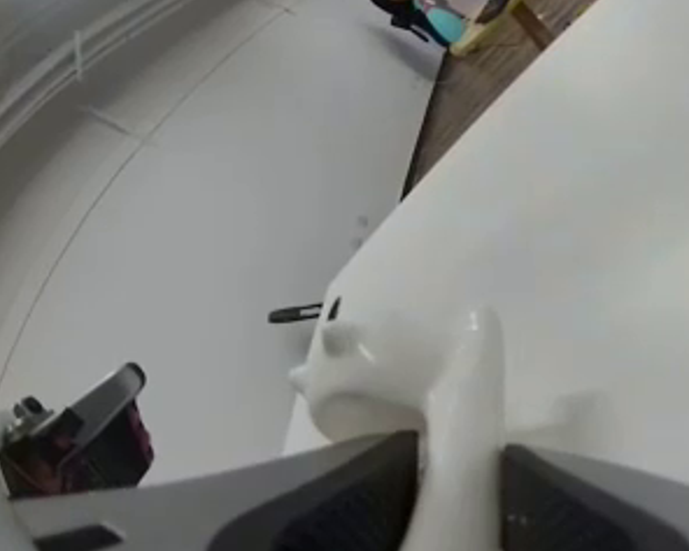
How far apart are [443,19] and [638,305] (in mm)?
1180

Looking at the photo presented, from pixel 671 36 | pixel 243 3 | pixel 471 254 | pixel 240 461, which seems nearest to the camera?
pixel 671 36

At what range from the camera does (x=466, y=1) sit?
31.33 inches

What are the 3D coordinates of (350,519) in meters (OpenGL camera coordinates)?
(-0.002, -0.058, -0.076)

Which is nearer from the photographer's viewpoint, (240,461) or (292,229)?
(240,461)

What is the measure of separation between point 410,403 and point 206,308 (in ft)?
7.878

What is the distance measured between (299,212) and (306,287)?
609 millimetres

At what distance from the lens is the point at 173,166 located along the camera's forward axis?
2573mm

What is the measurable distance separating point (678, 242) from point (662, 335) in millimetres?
43

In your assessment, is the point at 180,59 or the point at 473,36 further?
the point at 180,59

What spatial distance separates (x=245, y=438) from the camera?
2.107 m

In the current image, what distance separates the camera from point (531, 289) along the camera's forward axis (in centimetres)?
18.6

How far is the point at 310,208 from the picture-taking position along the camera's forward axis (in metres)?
2.851

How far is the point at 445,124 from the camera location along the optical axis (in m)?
3.158

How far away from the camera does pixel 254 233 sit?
261.1 centimetres

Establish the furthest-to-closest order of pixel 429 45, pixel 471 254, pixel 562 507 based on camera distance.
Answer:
pixel 429 45
pixel 471 254
pixel 562 507

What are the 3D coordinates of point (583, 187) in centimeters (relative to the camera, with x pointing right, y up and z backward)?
(13.9, 5.4, -17.0)

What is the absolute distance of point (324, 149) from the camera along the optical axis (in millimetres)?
3112

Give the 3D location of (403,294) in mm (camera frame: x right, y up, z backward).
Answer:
(62, -20, -372)

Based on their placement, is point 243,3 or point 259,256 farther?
point 243,3

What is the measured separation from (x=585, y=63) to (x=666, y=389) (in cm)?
25.3

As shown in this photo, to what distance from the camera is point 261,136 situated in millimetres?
2927

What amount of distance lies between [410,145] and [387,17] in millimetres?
2453
